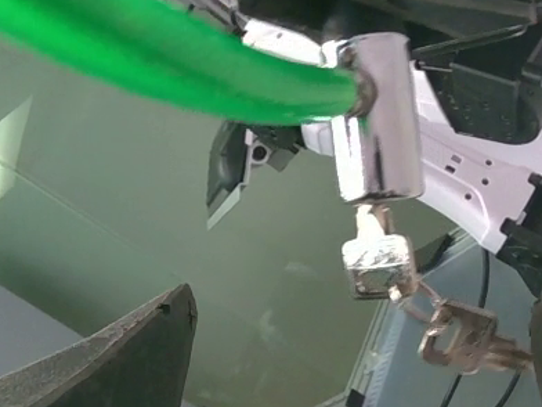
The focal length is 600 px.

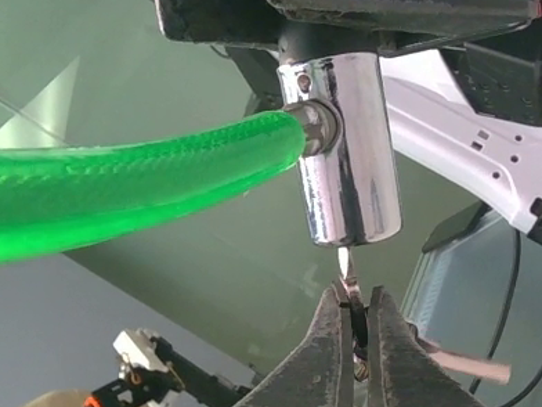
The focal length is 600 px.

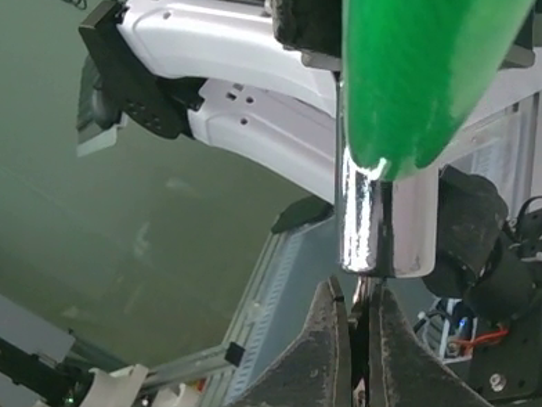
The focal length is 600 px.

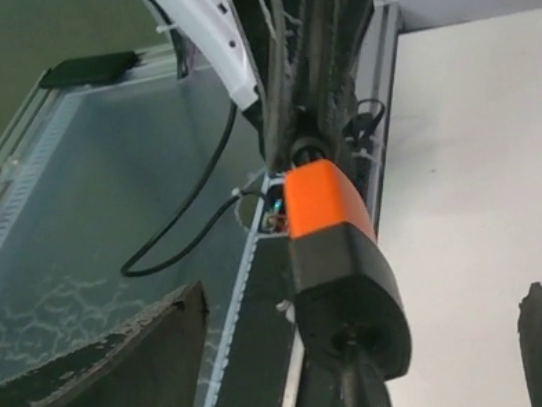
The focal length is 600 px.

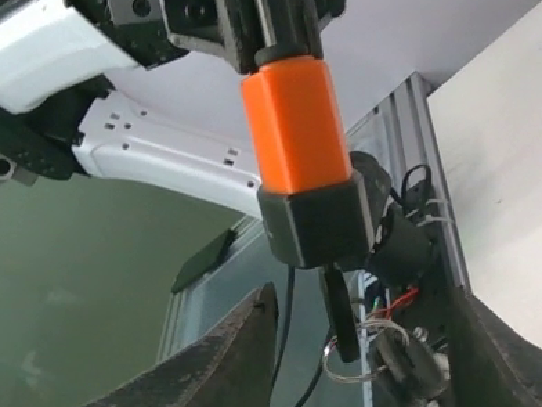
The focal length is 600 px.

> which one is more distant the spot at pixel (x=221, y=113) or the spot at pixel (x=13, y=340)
The spot at pixel (x=13, y=340)
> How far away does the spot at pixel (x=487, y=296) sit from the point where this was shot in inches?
18.7 in
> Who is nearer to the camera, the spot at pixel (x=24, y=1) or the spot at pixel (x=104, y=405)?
The spot at pixel (x=104, y=405)
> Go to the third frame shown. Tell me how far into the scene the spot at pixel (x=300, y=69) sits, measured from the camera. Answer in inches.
13.8 in
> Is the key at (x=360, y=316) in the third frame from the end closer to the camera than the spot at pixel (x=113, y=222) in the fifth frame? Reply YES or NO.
YES
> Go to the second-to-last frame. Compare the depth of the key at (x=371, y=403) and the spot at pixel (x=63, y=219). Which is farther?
The spot at pixel (x=63, y=219)
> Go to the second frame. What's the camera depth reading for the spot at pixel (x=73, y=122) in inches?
65.6 in
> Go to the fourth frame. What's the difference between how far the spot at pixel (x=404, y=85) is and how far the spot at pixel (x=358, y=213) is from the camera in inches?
20.6 in
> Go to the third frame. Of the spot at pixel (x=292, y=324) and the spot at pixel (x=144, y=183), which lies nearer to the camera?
The spot at pixel (x=292, y=324)
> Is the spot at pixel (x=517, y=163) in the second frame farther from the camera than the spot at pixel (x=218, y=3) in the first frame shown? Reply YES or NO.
NO
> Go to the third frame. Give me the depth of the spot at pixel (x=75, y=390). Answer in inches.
40.0 in
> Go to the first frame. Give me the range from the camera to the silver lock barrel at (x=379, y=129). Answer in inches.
5.5 in
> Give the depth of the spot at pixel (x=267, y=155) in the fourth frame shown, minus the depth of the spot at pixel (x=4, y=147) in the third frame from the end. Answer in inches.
-54.1 in
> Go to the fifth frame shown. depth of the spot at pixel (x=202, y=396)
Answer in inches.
3.3 in
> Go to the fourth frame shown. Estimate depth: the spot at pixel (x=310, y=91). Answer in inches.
6.6 in
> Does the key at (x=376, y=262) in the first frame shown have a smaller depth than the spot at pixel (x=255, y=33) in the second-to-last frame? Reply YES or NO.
YES
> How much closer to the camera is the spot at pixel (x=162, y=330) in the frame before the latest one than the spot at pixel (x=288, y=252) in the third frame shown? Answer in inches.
33.7 in
